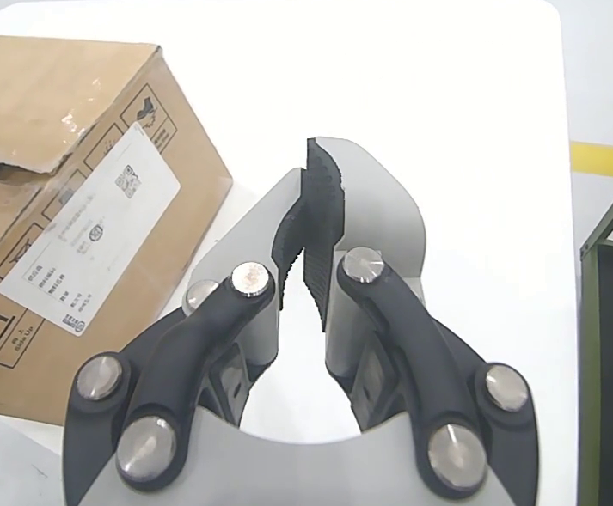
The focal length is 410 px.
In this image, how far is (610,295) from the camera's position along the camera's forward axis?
776 mm

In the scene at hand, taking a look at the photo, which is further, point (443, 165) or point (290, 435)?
point (443, 165)

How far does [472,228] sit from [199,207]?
23.6cm

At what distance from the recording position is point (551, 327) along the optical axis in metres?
0.292

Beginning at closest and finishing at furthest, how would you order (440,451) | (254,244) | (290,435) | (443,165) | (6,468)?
(440,451) < (254,244) < (290,435) < (443,165) < (6,468)

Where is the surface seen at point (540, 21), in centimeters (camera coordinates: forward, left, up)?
(42.3, -26.8, 26.0)

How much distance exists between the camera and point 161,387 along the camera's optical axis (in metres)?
0.070

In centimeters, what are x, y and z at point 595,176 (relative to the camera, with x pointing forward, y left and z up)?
(98.8, -72.2, 18.1)

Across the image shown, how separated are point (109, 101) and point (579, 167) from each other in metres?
1.126

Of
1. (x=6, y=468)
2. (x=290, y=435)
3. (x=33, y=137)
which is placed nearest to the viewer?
(x=33, y=137)

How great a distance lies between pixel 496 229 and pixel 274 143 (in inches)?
8.94

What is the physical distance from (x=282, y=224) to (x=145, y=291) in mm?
268

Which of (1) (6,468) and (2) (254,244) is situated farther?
(1) (6,468)

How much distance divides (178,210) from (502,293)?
26.4 cm

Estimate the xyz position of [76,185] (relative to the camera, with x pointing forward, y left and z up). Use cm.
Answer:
(24.9, 14.4, 4.0)

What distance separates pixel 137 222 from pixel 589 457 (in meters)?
0.765

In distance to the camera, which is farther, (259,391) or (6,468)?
(6,468)

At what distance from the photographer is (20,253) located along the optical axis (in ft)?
0.757

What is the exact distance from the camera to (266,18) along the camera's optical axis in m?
0.522

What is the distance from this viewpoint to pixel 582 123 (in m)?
1.063

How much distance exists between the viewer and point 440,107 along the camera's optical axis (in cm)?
39.4

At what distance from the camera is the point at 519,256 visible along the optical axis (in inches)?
12.49

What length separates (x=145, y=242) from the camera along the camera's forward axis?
321mm
